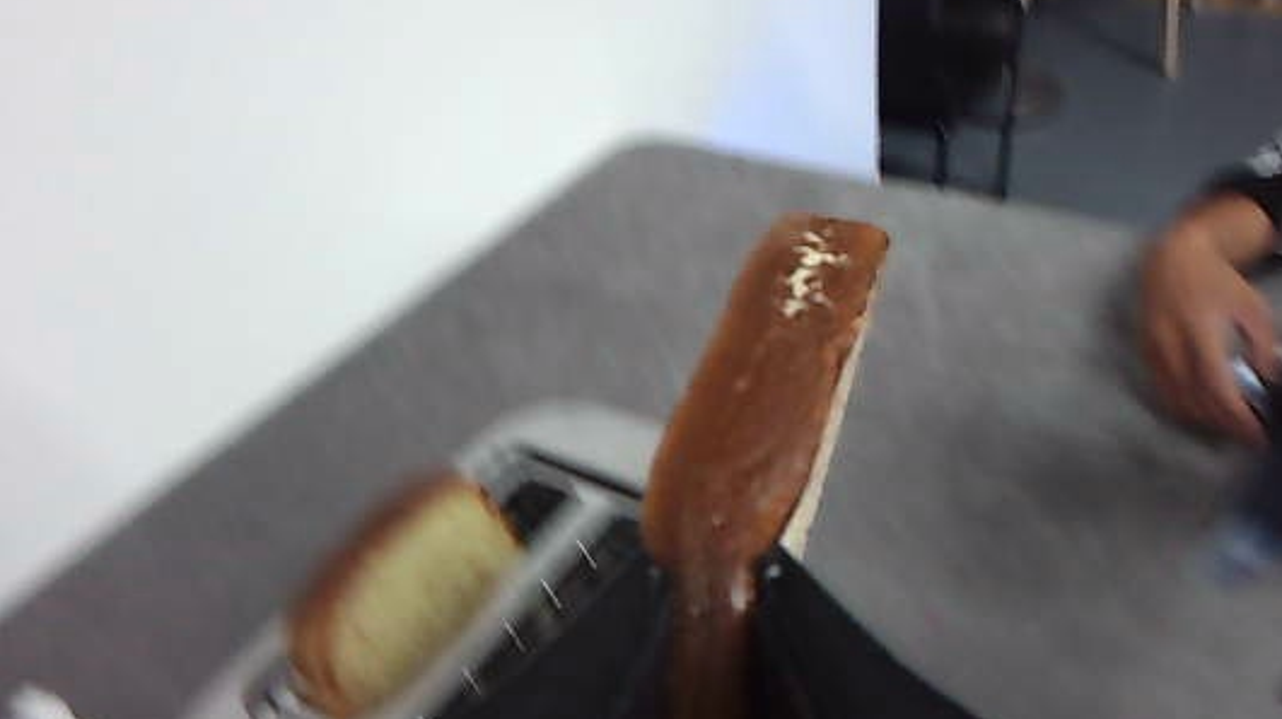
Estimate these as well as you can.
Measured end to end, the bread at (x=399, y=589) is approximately 10.2cm.
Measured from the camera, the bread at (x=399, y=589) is 43.6cm away.
